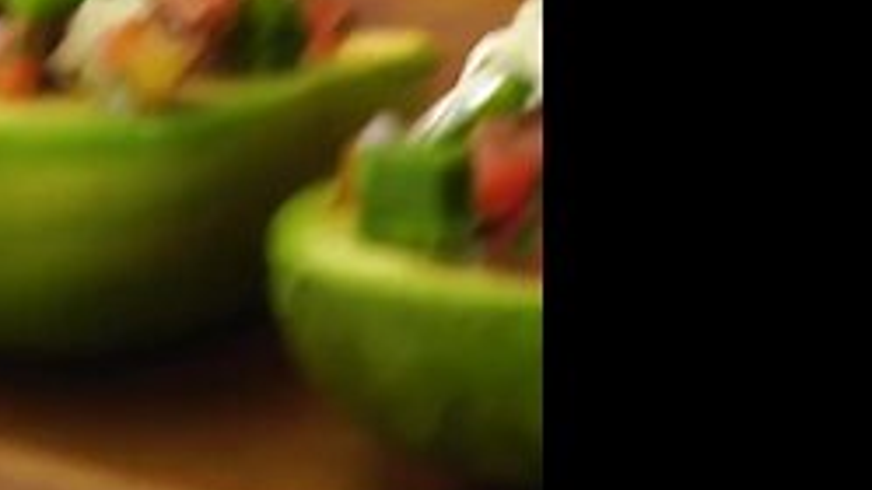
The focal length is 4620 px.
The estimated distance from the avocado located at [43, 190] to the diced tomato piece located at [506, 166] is 6.8cm.
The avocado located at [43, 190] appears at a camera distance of 68.0cm.
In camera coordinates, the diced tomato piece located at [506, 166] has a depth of 67.0cm.
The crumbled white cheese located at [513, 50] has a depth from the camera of 68.0cm.
